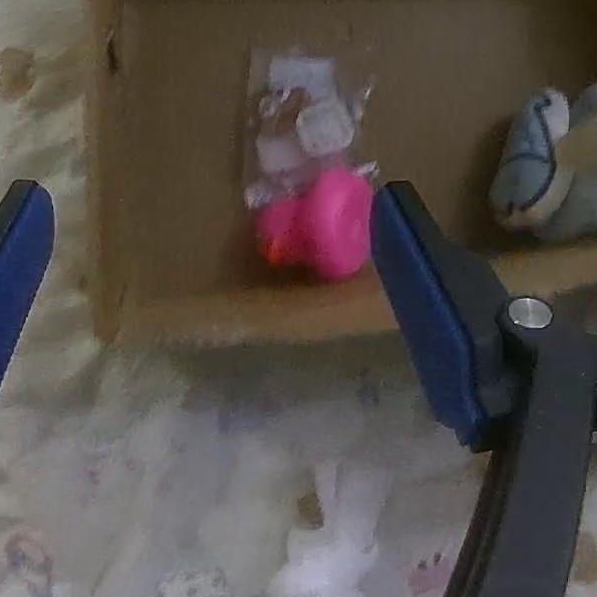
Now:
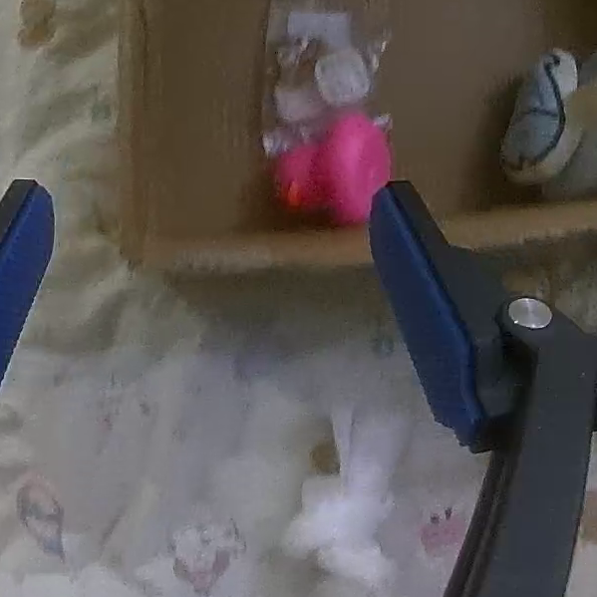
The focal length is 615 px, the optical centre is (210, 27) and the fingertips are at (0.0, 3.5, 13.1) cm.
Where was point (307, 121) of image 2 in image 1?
[289, 171]
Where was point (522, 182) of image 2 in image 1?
[512, 227]
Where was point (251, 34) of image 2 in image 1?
[232, 83]
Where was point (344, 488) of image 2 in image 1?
[329, 539]
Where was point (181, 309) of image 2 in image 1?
[163, 369]
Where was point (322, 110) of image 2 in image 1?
[304, 161]
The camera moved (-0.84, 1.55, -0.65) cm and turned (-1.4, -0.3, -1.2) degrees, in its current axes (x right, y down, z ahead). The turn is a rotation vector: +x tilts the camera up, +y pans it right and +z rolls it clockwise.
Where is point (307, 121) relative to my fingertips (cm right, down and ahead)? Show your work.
Match in image 1: (289, 171)
Lens distortion: too large to triangulate
Estimated depth ≈ 25.9 cm
Right of the camera = (x - centre x) * depth / focal length = (307 - 210) * 25.9 / 615 = 4.1 cm
Down from the camera = (y - centre y) * depth / focal length = (121 - 27) * 25.9 / 615 = 4.0 cm
Offset = (right, down, depth) - fingertips = (4.1, 4.0, 25.9) - (0.0, 3.5, 13.1) = (4.1, 0.5, 12.8) cm
Would the fingertips close on that exact spot? no
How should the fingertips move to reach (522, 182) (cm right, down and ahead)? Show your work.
Match in image 1: (512, 227)
Lens distortion: too large to triangulate
Estimated depth ≈ 24.6 cm
Right of the camera ≈ 14.1 cm
Down from the camera ≈ 7.0 cm
Offset = (right, down, depth) - fingertips = (14.1, 7.0, 24.6) - (0.0, 3.5, 13.1) = (14.1, 3.5, 11.5) cm
Would the fingertips close on that exact spot? no
